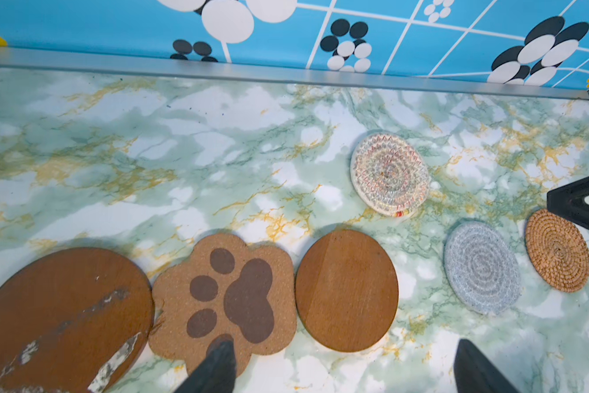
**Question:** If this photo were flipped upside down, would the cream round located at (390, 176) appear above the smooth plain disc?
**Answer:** no

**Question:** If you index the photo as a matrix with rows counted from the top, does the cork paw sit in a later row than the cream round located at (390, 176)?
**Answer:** yes

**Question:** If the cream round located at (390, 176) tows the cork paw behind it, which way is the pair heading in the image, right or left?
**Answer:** right

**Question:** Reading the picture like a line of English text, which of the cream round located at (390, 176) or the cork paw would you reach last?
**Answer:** the cream round

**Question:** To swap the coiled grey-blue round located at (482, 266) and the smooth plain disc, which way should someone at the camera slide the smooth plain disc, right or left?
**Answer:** right

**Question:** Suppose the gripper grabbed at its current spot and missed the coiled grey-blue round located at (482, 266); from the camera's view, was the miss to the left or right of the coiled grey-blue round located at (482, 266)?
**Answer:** left

